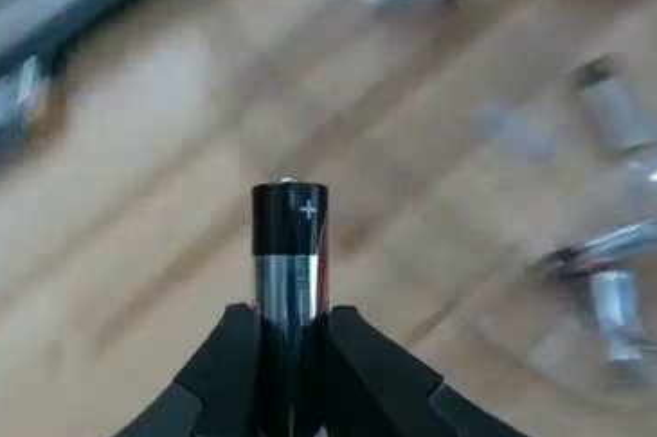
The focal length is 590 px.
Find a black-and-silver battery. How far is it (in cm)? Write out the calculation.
Location: (288, 204)
Edges: (259, 324), (324, 323)
Size in the image = sqrt((324 - 259)^2 + (324 - 323)^2) = 65 px
Physical size: about 1.1 cm
Depth = focal length * physical size / size in the image = 590 * 1.1 / 65 = 10.0 cm
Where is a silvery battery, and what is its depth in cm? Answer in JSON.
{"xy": [0, 132], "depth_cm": 28.8}
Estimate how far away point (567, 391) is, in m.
0.25
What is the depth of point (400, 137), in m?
0.29
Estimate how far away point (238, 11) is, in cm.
32.4
